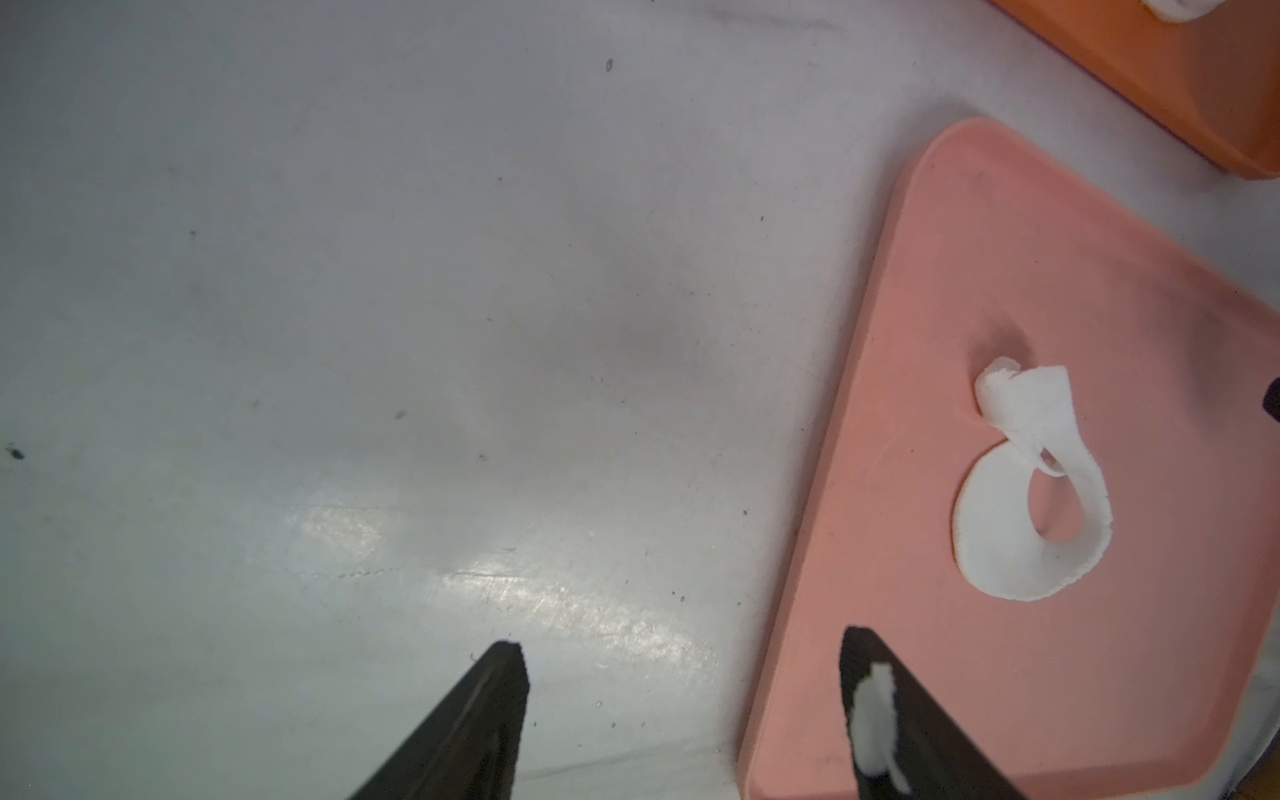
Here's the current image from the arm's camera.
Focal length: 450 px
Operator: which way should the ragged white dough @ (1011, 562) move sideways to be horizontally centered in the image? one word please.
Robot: left
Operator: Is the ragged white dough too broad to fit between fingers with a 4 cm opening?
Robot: yes
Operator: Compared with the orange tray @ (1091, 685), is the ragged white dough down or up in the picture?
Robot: up
